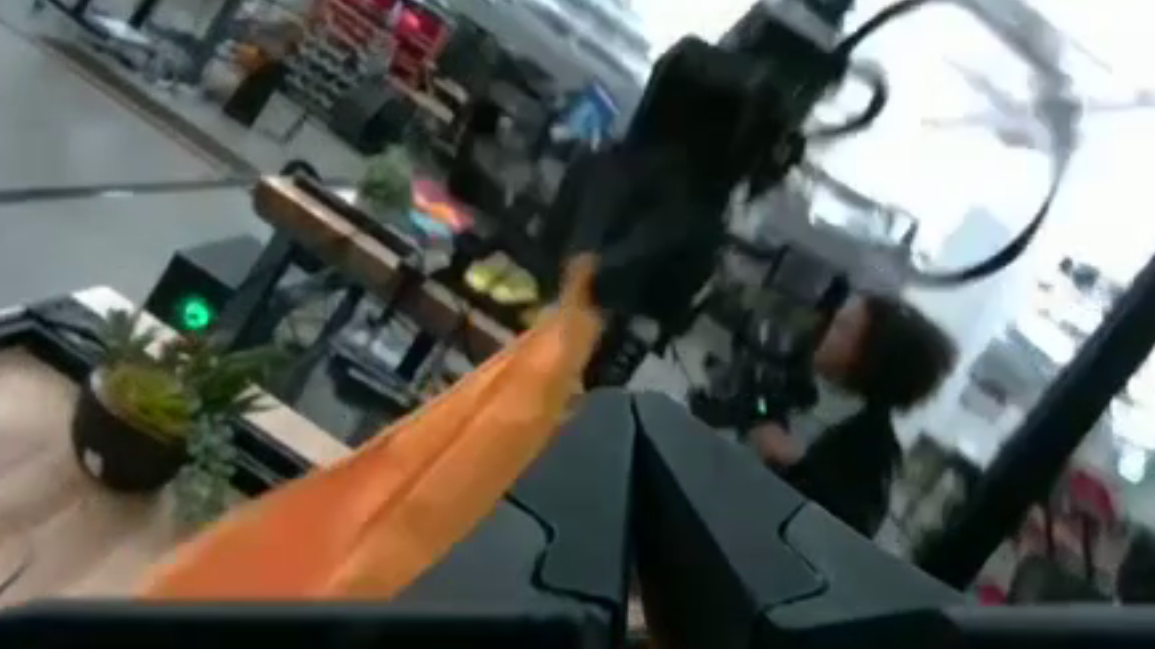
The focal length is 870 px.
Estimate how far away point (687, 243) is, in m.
0.399
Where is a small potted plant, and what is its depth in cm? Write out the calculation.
Location: (166, 392)
Edges: (153, 490), (190, 335)
Size in the image = sqrt((190 - 153)^2 + (490 - 335)^2) = 159 px
Actual size ≈ 11.7 cm
Distance = focal length * actual size / size in the image = 870 * 11.7 / 159 = 64.0 cm
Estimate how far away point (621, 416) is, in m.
0.095
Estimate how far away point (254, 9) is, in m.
4.792
